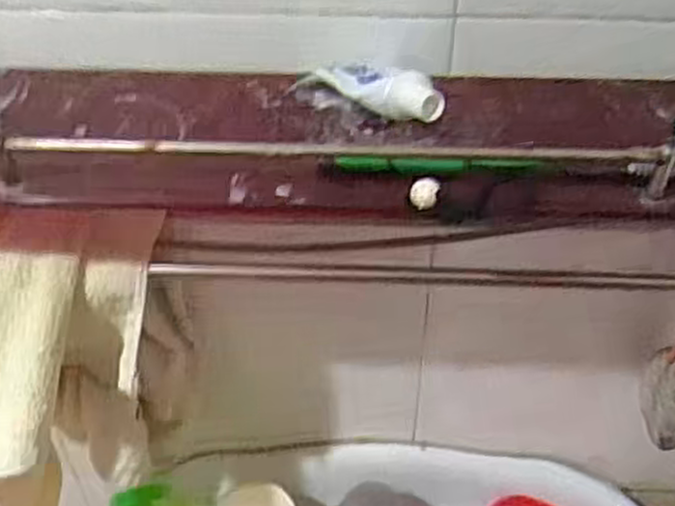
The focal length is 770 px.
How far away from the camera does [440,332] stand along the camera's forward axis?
86.0cm

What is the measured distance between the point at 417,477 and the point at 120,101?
0.472 metres

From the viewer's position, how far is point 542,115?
411 millimetres

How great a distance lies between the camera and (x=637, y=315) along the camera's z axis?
2.397 ft

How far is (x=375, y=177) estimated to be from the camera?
14.96 inches

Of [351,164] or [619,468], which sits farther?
[619,468]

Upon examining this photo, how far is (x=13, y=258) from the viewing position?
0.435m

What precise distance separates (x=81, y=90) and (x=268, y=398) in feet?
1.149

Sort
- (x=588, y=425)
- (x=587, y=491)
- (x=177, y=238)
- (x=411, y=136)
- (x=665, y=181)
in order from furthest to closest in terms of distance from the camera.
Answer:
1. (x=588, y=425)
2. (x=587, y=491)
3. (x=177, y=238)
4. (x=411, y=136)
5. (x=665, y=181)

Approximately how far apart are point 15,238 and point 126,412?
212mm

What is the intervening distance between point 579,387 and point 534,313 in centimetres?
8.6

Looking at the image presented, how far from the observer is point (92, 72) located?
17.58 inches

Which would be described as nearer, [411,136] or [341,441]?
[411,136]

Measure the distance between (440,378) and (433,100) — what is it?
1.755 ft

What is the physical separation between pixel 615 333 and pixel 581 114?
15.79 inches

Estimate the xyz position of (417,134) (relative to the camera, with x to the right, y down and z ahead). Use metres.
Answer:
(0.042, -0.062, 0.402)

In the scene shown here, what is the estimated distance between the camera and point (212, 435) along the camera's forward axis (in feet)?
2.209

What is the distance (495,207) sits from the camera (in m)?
0.374

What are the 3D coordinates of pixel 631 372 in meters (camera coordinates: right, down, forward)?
(0.283, 0.114, 0.748)

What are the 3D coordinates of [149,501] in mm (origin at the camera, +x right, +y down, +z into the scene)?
(-144, 190, 612)

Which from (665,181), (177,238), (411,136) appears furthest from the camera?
(177,238)

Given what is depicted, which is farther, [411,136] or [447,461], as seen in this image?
[447,461]

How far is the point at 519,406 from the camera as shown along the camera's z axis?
838 millimetres
